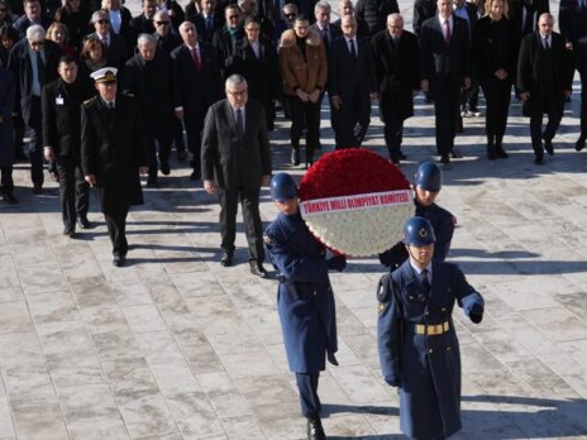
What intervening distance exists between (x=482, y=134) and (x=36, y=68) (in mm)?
5375

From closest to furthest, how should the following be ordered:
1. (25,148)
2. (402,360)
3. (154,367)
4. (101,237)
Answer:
1. (402,360)
2. (154,367)
3. (101,237)
4. (25,148)

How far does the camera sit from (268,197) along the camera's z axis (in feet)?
51.4

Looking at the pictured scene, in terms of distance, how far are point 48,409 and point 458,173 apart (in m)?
6.89

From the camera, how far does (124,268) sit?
13743mm

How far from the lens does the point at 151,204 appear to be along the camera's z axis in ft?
51.4

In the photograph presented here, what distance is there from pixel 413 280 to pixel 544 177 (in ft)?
23.7

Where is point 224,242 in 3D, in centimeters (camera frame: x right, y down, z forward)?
(-61, 20, 1364)

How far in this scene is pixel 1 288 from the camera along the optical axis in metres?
13.3

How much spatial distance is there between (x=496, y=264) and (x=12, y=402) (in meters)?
4.70

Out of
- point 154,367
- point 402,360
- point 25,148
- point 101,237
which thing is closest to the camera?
point 402,360

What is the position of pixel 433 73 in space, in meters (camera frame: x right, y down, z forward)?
(1.51, -1.58, 16.54)

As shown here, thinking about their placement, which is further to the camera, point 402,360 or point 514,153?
point 514,153

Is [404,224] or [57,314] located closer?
[404,224]

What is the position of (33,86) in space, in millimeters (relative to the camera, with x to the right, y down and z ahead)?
(-2650, -1361, 15752)

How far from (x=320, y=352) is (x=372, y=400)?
817mm

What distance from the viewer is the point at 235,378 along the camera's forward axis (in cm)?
1115

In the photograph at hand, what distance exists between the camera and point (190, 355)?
38.1ft

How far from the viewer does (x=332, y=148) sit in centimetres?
1753

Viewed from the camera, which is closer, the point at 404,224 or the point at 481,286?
the point at 404,224

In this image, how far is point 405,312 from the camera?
30.3 feet

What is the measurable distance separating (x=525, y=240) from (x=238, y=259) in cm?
265

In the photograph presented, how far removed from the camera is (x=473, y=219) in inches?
583
